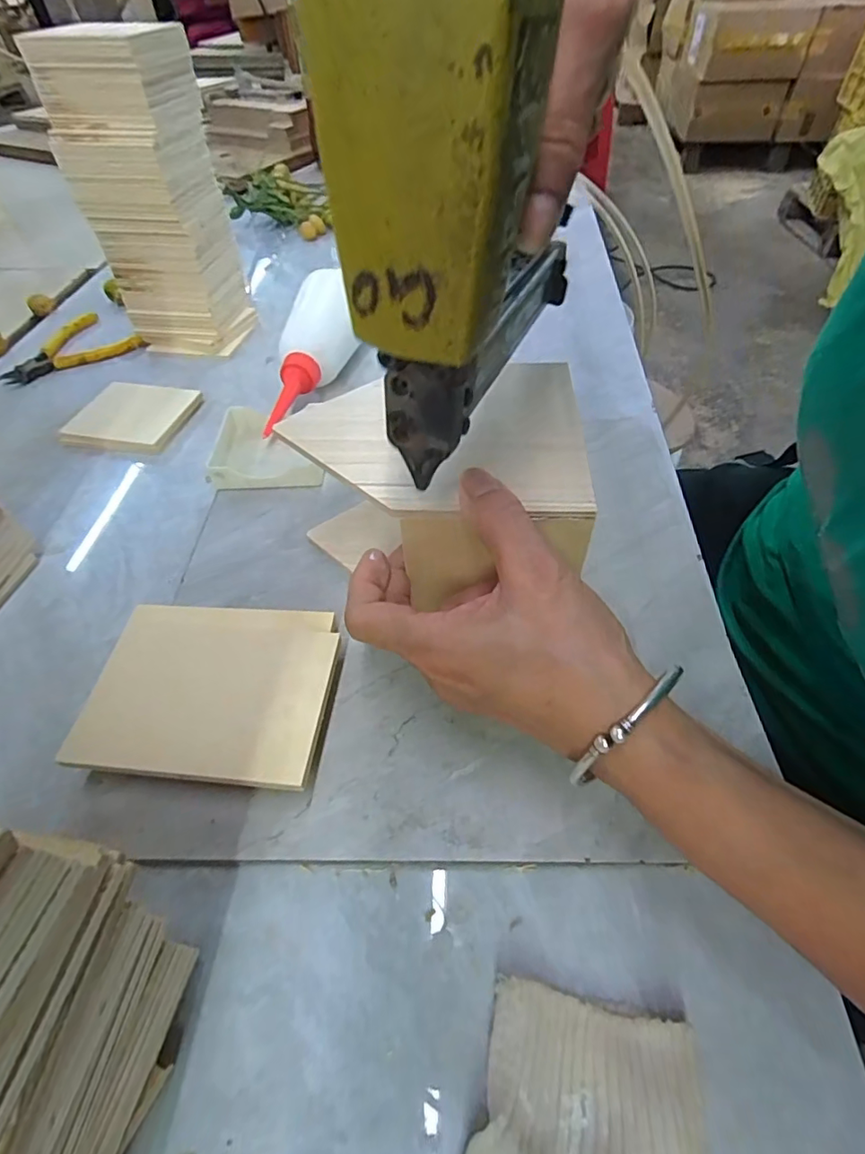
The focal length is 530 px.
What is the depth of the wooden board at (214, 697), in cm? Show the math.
Endpoints: (82, 706), (327, 704)
Real span: about 11.5 cm
Span in the image = sqrt((327 - 82)^2 + (706 - 704)^2) = 245 px
Depth = focal length * real span / span in the image = 530 * 11.5 / 245 = 24.9 cm
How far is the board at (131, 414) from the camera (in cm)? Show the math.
Endpoints: (59, 435), (203, 397)
Real span: about 12.0 cm
Span in the image = sqrt((203 - 59)^2 + (435 - 397)^2) = 149 px
Depth = focal length * real span / span in the image = 530 * 12.0 / 149 = 42.7 cm
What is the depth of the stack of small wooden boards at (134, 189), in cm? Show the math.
Endpoints: (94, 23), (206, 355)
Real span: about 29.2 cm
Span in the image = sqrt((206 - 94)^2 + (355 - 23)^2) = 350 px
Depth = focal length * real span / span in the image = 530 * 29.2 / 350 = 44.2 cm
